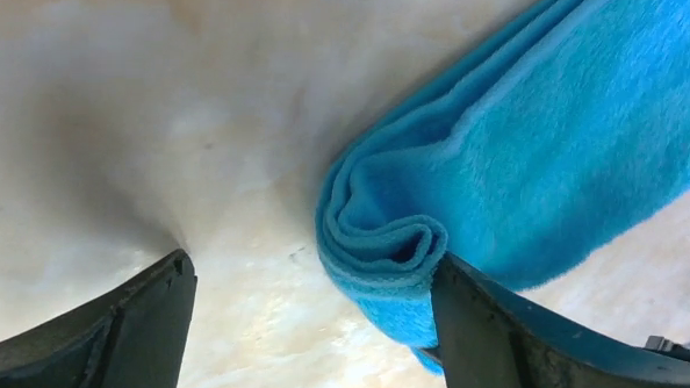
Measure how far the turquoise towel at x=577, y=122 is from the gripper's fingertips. 4.2 inches
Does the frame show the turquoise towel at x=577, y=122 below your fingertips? no
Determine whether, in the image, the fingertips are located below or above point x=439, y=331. above
